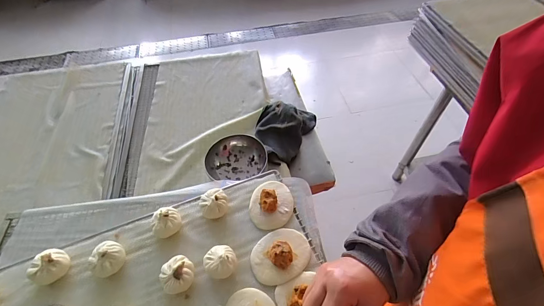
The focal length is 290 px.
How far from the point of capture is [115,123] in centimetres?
83.5

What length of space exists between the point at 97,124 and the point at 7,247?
39.2cm

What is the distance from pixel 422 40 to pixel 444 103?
0.299 m

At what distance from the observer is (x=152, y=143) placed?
783 millimetres

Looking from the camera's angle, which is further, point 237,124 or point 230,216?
point 237,124

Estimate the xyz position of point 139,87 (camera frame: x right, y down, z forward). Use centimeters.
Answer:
(-42.4, -21.0, 92.6)

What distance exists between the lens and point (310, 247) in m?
0.521

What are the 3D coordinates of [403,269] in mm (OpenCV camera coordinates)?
(149, 133, 329)

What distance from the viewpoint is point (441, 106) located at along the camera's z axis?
117.3 cm

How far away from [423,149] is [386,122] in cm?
40.4

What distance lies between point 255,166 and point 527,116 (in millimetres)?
537

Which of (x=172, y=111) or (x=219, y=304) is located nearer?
(x=219, y=304)

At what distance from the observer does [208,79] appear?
929 mm

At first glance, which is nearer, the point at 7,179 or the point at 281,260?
the point at 281,260

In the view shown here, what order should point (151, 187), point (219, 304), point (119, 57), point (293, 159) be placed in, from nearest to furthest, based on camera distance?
point (219, 304)
point (151, 187)
point (293, 159)
point (119, 57)

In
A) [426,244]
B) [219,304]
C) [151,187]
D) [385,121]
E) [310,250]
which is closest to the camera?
[426,244]

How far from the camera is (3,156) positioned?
2.469ft

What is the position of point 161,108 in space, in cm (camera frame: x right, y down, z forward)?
(-33.2, -13.3, 86.5)

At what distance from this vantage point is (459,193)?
0.353m

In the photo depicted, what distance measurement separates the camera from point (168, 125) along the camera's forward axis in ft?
2.687

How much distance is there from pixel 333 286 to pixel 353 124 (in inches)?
65.40

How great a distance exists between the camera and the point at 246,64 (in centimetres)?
97.9

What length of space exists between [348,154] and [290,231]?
1.296m
